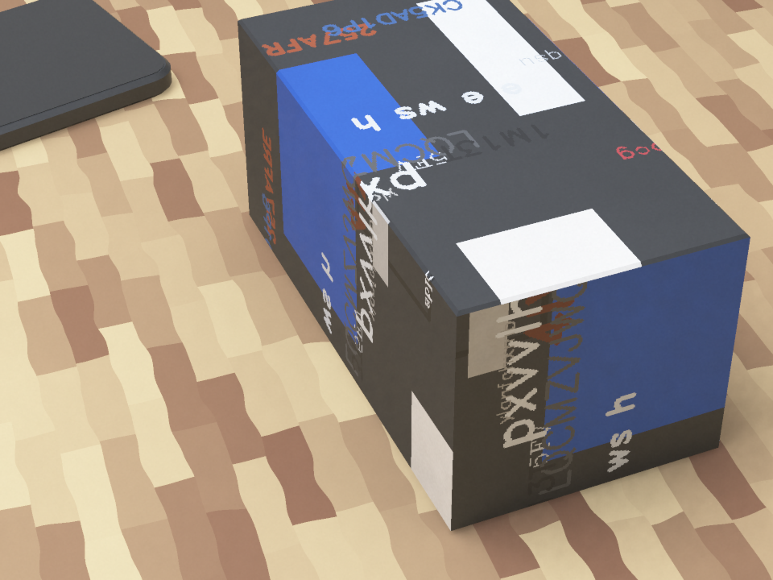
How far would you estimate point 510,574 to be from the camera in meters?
0.398

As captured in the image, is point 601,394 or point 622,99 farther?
point 622,99

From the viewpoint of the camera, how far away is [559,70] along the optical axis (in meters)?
0.448

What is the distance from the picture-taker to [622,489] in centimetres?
42.0

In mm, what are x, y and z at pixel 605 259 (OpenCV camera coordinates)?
(48, -7, 383)

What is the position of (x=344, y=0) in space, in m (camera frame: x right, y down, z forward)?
(-0.012, -0.079, 0.479)

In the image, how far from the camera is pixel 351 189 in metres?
0.415

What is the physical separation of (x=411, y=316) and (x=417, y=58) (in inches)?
3.43

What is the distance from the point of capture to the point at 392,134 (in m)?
0.424

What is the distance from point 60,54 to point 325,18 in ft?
0.439

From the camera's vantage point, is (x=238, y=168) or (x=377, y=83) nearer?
(x=377, y=83)

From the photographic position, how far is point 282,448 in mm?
432

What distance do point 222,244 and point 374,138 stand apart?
9.1 centimetres

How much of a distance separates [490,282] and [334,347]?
0.093 m

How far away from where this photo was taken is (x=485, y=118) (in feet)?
1.411

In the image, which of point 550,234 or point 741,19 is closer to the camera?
point 550,234

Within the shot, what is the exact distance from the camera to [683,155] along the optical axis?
53.6 centimetres
